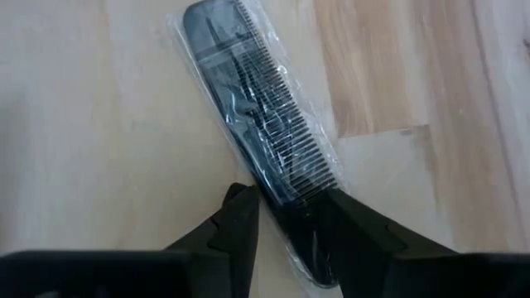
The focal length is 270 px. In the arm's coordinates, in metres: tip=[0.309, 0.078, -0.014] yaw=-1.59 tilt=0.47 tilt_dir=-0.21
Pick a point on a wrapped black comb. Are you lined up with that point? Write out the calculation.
Wrapped black comb: pixel (265, 136)
Where the gripper would land: (290, 196)
Offset right in the image ≈ -0.010 m
Offset up in the image ≈ 0.024 m
Image right, in the arm's axes = (cos(yaw), sin(yaw)) = (cos(-1.59), sin(-1.59)) = (-0.019, -1.000)
Image up, in the arm's axes = (-sin(yaw), cos(yaw)) = (1.000, -0.019)
Move = offset right * image right + offset up * image up = -0.010 * (-0.019, -1.000) + 0.024 * (1.000, -0.019) = (0.024, 0.010) m
New position = tip + move = (0.309, 0.078) + (0.024, 0.010) = (0.333, 0.088) m
Distance to move = sqrt(0.024^2 + 0.010^2) = 0.026 m
Lined up (within 0.02 m)? 0.026 >= 0.02, so no
